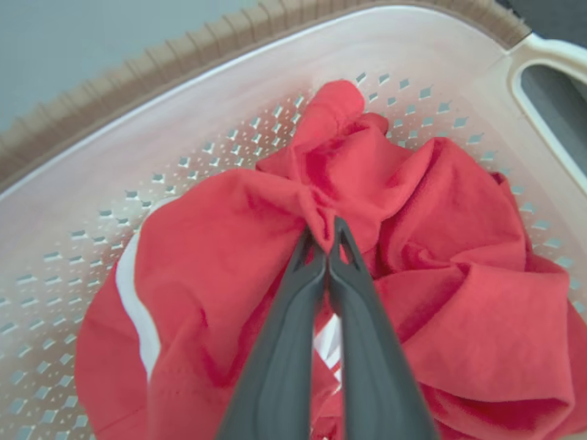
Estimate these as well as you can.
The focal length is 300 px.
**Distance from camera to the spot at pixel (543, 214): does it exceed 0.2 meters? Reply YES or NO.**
NO.

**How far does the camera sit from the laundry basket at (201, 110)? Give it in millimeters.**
It's 112 millimeters away.

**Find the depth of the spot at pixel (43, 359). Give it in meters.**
The camera is 0.141 meters from the spot at pixel (43, 359).

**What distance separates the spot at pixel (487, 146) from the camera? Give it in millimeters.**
Approximately 142 millimeters.

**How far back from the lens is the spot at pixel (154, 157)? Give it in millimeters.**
About 115 millimeters from the camera.

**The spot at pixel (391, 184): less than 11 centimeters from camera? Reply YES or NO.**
NO.

